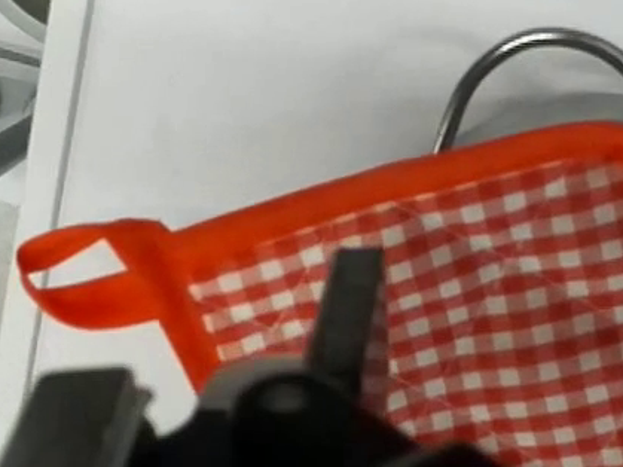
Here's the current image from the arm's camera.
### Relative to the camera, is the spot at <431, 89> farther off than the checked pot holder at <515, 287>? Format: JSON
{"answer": true}

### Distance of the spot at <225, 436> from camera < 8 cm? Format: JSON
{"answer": false}

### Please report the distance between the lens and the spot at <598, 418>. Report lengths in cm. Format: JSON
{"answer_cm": 22.4}

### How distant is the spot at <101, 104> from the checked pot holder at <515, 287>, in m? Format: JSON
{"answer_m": 0.122}

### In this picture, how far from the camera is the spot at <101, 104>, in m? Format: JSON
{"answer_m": 0.284}

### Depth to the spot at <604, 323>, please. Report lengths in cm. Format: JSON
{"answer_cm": 21.6}

